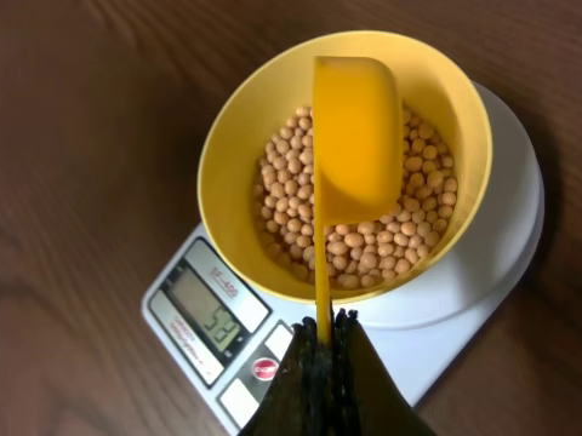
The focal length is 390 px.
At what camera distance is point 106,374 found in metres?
0.255

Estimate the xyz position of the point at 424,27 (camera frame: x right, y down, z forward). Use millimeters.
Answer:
(91, -129, 258)

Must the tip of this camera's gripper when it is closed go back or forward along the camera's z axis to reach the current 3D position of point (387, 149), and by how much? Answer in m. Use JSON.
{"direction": "forward", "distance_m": 0.030}

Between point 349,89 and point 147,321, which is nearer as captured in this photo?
point 349,89

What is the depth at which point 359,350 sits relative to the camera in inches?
3.00

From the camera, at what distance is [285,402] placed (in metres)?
0.067

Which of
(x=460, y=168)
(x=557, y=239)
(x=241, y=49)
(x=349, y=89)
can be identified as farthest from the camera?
(x=241, y=49)

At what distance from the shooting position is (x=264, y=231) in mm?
181

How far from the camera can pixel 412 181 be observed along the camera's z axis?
17.4 centimetres

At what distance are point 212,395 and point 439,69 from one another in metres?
0.193

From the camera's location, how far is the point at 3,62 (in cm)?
41.8

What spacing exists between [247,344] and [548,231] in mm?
166

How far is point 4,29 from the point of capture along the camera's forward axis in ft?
1.439

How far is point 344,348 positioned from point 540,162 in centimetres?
18.5

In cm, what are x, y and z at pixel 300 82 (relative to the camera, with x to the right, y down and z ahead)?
(0.5, -6.4, 18.7)

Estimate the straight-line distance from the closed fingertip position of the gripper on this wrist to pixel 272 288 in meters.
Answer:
0.055

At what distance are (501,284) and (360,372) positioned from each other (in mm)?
130

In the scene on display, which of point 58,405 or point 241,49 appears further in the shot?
point 241,49

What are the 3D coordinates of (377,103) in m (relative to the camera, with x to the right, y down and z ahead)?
(0.028, -0.037, 0.125)

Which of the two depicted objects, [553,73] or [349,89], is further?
[553,73]

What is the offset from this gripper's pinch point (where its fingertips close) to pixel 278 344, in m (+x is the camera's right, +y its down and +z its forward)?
(-0.012, 0.030, 0.106)

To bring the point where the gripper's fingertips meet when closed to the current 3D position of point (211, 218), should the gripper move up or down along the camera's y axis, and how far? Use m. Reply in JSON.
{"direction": "up", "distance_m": 0.034}

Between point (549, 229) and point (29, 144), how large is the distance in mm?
404

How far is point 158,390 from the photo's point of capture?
23.9cm

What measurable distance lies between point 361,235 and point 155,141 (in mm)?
201

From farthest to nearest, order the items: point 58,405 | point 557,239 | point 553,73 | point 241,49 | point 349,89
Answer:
point 241,49
point 58,405
point 553,73
point 557,239
point 349,89

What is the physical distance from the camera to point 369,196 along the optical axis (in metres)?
0.127
